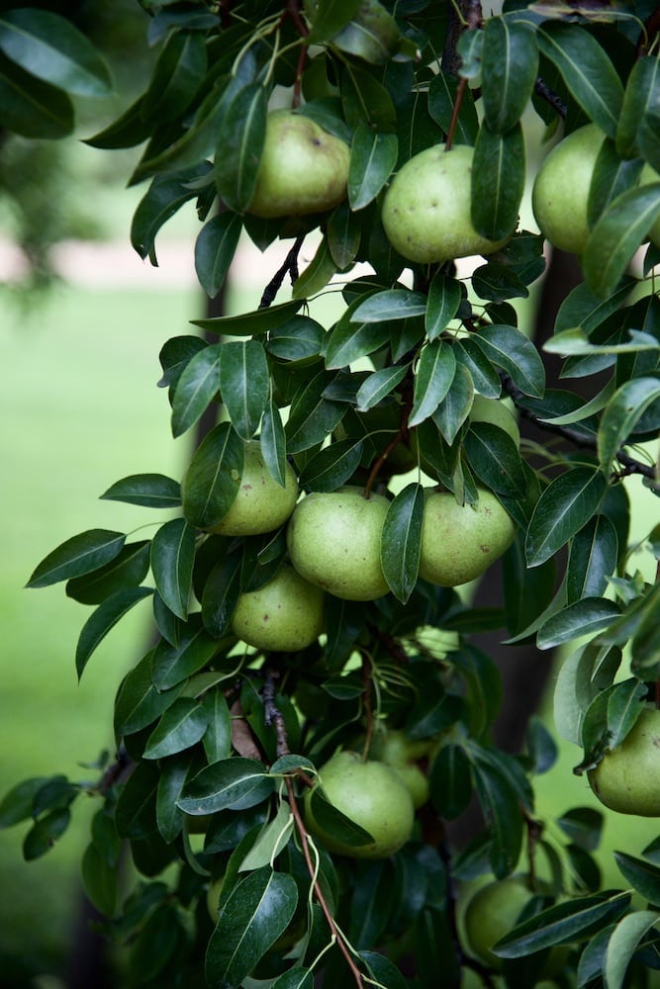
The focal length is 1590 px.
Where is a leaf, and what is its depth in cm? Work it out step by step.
Position in the image: (240, 146)
Edge pixels: (231, 209), (251, 83)
Size in pixels = √((251 - 231)² + (209 - 83)²) = 128 px
Physical size ≈ 6.5 cm
Depth = focal length × physical size / size in pixels = 1590 × 6.5 / 128 = 80.7 cm
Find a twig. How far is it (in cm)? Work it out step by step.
Position in the image: (281, 273)
Edge pixels: (261, 308), (304, 234)
Size in pixels = √((304 - 261)² + (308 - 234)²) = 86 px
Physical size ≈ 5.1 cm
Depth = focal length × physical size / size in pixels = 1590 × 5.1 / 86 = 94.3 cm
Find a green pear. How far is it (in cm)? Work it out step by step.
Position in the image: (434, 208)
Edge pixels: (430, 147), (438, 260)
Size in pixels = √((438 - 430)² + (260 - 147)²) = 113 px
Physical size ≈ 6.0 cm
Depth = focal length × physical size / size in pixels = 1590 × 6.0 / 113 = 84.4 cm
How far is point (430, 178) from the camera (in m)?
0.839
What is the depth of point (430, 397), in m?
0.855
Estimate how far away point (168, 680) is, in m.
1.004
